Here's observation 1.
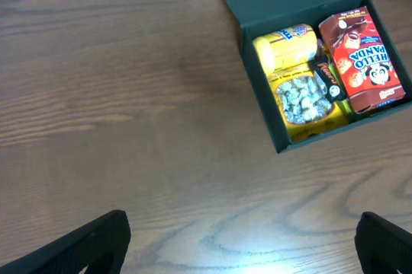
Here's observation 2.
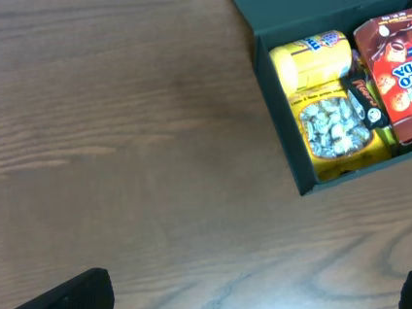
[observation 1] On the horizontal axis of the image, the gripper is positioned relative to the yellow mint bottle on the left.
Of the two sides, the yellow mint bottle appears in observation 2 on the right.
